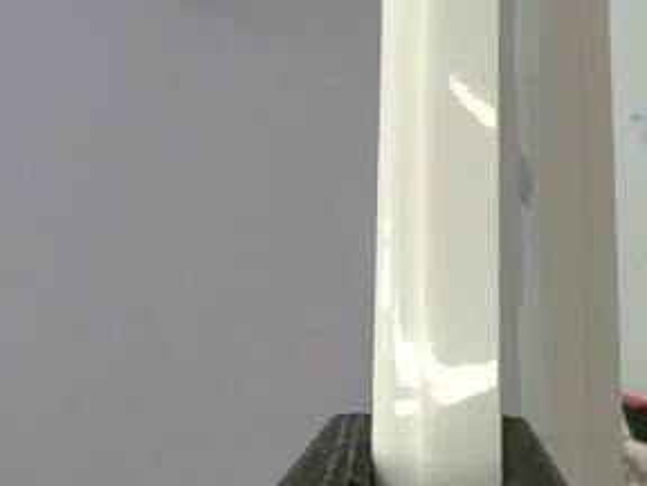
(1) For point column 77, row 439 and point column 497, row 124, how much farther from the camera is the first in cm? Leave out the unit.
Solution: 73.8
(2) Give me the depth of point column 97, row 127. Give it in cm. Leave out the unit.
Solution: 90.4
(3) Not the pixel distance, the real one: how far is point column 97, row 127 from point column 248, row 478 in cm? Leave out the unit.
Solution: 34.3
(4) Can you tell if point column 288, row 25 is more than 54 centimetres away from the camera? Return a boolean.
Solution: True
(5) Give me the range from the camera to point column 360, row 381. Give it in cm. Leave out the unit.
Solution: 97.1
